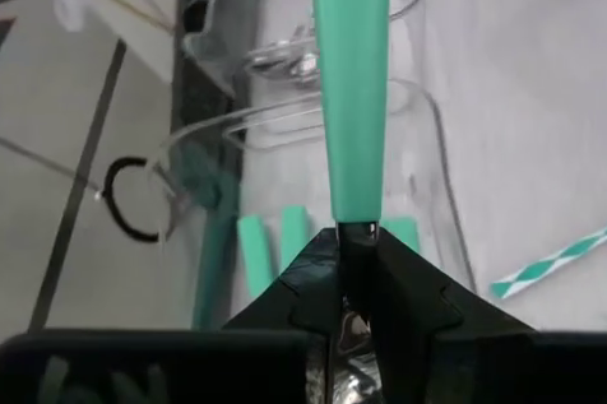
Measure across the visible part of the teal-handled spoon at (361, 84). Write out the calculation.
True size ≈ 1.4 cm
Opposite edges: (320, 84), (387, 84)
Size in pixels = 387 − 320 = 67 px
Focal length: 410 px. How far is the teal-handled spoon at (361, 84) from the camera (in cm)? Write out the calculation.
Depth = focal length × true size / size in pixels = 410 × 1.4 / 67 = 8.6 cm
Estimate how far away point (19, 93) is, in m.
2.09
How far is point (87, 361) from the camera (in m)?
0.04
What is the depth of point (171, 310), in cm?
29.6
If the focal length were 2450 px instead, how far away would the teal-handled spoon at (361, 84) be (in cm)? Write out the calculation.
Depth = focal length × true size / size in pixels = 2450 × 1.4 / 67 = 51.2 cm
